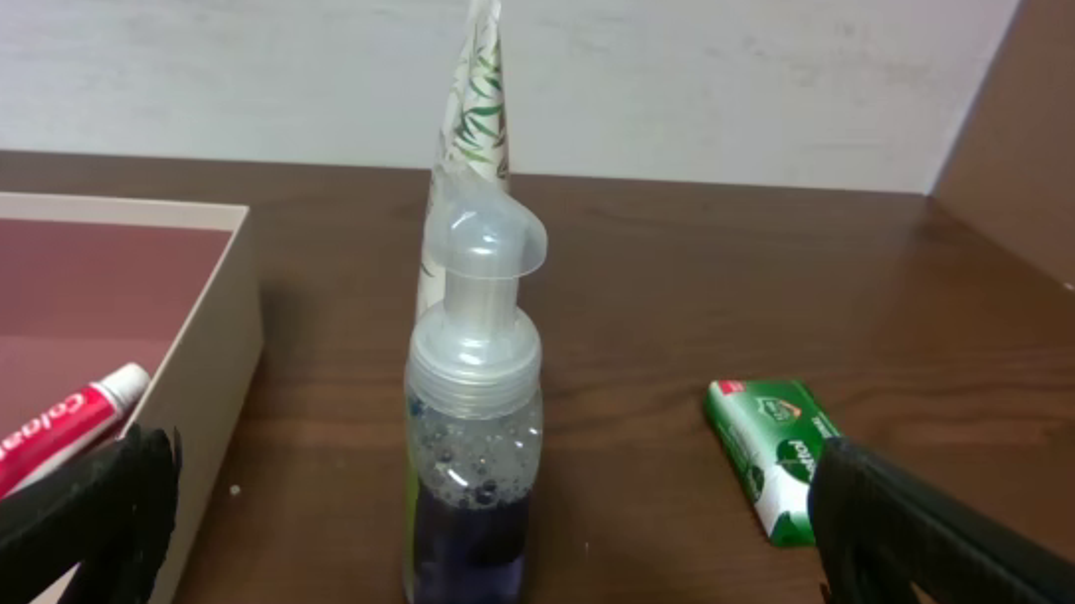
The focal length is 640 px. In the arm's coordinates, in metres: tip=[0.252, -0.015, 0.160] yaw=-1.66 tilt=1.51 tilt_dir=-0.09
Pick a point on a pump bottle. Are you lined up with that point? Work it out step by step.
Pump bottle: pixel (472, 432)
Where the gripper would land if it went straight down: below the picture
Offset right in the picture ≈ -0.004 m
Offset up in the picture ≈ 0.073 m
Picture right, in the arm's axes = (cos(yaw), sin(yaw)) = (cos(-1.66), sin(-1.66)) = (-0.089, -0.996)
Picture up, in the arm's axes = (-sin(yaw), cos(yaw)) = (0.996, -0.089)
Move = offset right × picture right + offset up × picture up = -0.004 × (-0.089, -0.996) + 0.073 × (0.996, -0.089) = (0.073, -0.003) m
Goal = tip + move = (0.252, -0.015) + (0.073, -0.003) = (0.325, -0.018) m
Length of the move = √(0.073² + (-0.003)²) = 0.073 m
Lined up (within 0.02 m)? 0.073 ≥ 0.02, so no
